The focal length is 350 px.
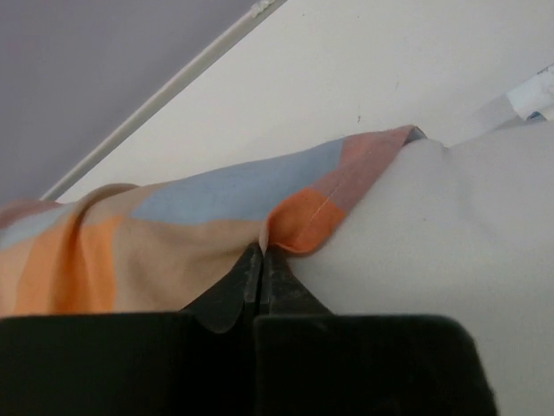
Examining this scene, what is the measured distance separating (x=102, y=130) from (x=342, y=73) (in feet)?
1.254

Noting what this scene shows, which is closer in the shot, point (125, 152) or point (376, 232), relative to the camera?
point (376, 232)

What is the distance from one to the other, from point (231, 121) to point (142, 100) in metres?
0.182

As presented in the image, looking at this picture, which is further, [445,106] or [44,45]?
[44,45]

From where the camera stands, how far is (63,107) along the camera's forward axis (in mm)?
477

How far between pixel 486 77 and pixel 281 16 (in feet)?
0.785

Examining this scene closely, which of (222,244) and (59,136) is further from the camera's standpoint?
(59,136)

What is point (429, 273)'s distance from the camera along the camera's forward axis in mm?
132

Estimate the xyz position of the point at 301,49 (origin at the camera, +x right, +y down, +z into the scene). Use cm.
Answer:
(2.7, -17.2, 38.1)

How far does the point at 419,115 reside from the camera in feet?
0.976

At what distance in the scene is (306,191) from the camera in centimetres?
15.0

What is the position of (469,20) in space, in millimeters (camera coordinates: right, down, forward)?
(162, -158, 293)

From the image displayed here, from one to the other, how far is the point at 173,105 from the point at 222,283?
428 millimetres

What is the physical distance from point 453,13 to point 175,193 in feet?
0.933

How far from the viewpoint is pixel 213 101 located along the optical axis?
0.435 metres

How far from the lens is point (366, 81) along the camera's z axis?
331 millimetres

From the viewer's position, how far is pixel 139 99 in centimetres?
50.7

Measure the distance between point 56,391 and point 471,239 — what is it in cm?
13.8

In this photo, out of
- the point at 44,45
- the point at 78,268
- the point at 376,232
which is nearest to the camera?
the point at 376,232

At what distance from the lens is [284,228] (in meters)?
0.147

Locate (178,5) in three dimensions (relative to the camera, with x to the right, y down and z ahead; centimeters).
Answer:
(-11.4, -23.6, 40.9)

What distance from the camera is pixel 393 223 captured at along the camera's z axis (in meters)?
0.142

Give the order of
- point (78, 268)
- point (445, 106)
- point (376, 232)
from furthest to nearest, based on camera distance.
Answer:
point (445, 106)
point (78, 268)
point (376, 232)
